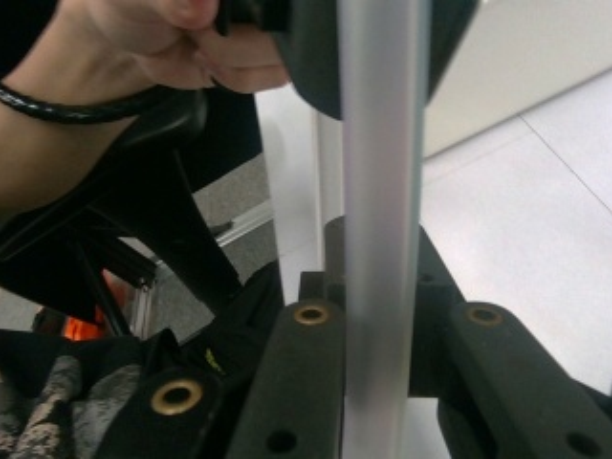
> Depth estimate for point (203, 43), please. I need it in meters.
0.166 m
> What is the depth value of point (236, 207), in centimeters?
157.1 cm
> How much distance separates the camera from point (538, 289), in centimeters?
20.9 cm
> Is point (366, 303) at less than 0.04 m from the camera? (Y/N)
N
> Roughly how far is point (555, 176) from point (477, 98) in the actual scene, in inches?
2.8 in
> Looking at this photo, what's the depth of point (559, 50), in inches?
9.6 in
